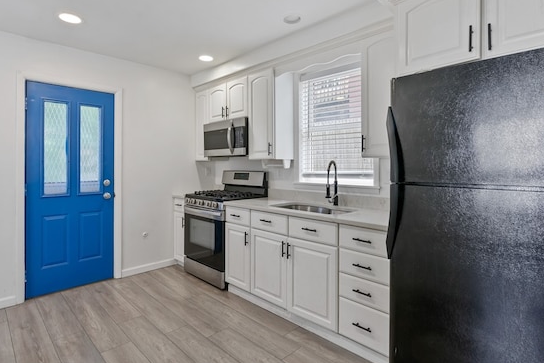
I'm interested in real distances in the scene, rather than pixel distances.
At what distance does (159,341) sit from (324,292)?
1.22 metres

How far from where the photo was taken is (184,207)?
12.0 ft

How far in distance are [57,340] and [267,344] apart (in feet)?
4.91

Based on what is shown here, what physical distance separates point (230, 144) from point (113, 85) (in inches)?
56.4

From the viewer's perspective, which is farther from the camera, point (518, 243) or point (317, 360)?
point (317, 360)

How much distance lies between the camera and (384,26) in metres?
2.19

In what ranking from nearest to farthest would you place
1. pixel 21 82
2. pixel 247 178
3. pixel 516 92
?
1. pixel 516 92
2. pixel 21 82
3. pixel 247 178

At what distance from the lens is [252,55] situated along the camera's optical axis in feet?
10.3

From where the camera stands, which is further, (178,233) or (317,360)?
(178,233)

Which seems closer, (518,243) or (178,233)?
(518,243)

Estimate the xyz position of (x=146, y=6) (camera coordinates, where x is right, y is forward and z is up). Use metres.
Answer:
(-0.94, 2.26, 1.31)

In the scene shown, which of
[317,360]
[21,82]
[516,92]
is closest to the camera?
[516,92]

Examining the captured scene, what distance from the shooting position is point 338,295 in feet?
7.08

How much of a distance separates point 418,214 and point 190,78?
350 cm

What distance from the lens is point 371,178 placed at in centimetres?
271

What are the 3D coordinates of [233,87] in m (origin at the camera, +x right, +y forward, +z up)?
(-0.44, 3.47, 1.06)

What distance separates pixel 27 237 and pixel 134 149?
1.31 metres

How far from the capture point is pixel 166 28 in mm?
2631

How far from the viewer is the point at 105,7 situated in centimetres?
227

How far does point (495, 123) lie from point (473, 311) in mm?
724

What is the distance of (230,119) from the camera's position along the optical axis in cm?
351

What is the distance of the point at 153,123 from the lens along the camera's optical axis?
3.71m

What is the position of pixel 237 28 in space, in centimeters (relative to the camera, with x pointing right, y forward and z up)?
(-30, 264, 132)
